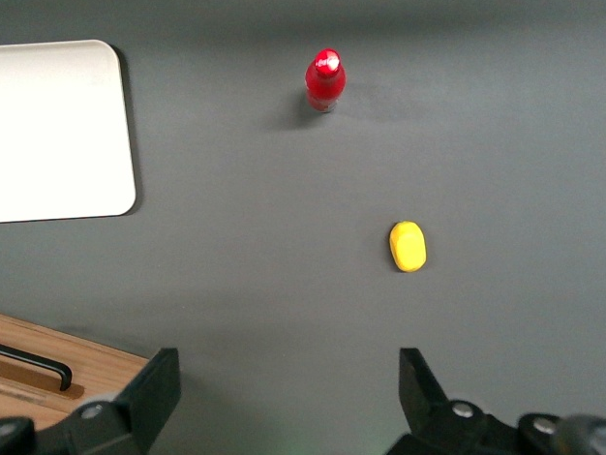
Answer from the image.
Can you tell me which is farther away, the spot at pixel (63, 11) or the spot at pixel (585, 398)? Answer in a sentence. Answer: The spot at pixel (585, 398) lies farther out.
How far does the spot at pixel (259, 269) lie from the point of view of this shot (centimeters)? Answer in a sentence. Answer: The spot at pixel (259, 269) sits about 62 cm away.
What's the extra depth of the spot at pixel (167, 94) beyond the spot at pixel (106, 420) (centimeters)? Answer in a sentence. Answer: It's 48 cm deeper.
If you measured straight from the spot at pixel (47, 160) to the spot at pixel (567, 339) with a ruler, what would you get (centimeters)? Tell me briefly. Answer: 92 cm
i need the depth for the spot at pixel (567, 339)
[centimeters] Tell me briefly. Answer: Roughly 64 cm.
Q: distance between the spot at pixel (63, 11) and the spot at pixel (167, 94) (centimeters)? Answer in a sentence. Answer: It's about 19 cm.
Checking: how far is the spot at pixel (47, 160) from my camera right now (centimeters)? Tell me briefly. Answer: Depth: 59 cm.
